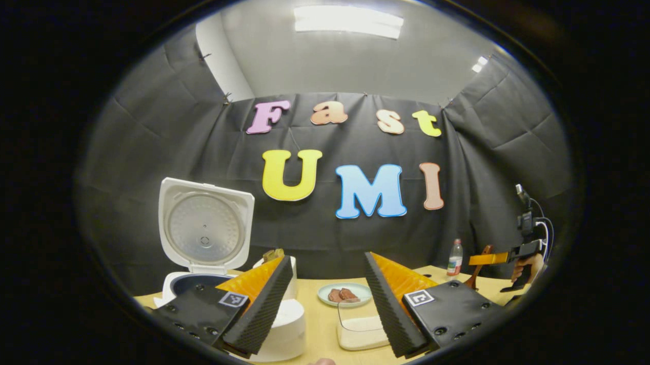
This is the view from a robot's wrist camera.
For the log: distance between the spot at (245, 107) and the spot at (398, 179)?
Options: 124.1cm | 209.9cm
124.1cm
How far is the spot at (278, 153) from me, looking through this camera?
Options: 183.2cm | 63.7cm | 90.6cm | 128.8cm
90.6cm
I'd like to know which is nearer the camera: the spot at (398, 179) or the spot at (227, 256).
Options: the spot at (227, 256) | the spot at (398, 179)
the spot at (227, 256)
